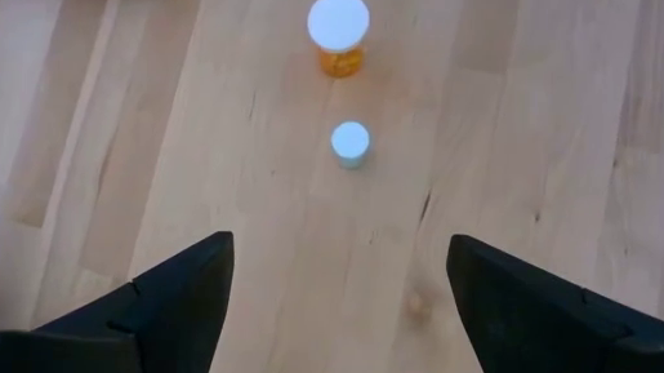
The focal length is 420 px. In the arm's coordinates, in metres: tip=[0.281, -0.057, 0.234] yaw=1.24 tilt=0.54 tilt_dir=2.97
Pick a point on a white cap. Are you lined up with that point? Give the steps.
White cap: pixel (339, 13)
Going straight down, the gripper lands at: (344, 259)
Error right in the image ≈ 0.001 m
Error up in the image ≈ 0.177 m
Image right, in the arm's axes = (cos(yaw), sin(yaw)) = (cos(1.24), sin(1.24)) = (0.325, 0.946)
Image up, in the arm's axes = (-sin(yaw), cos(yaw)) = (-0.946, 0.325)
Move = error right × image right + error up × image up = 0.001 × (0.325, 0.946) + 0.177 × (-0.946, 0.325) = (-0.167, 0.058) m
New position = tip + move = (0.281, -0.057) + (-0.167, 0.058) = (0.114, 0.001) m
Distance to move = √((-0.167)² + 0.058²) = 0.177 m
Lined up (within 0.02 m)? 0.177 ≥ 0.02, so no
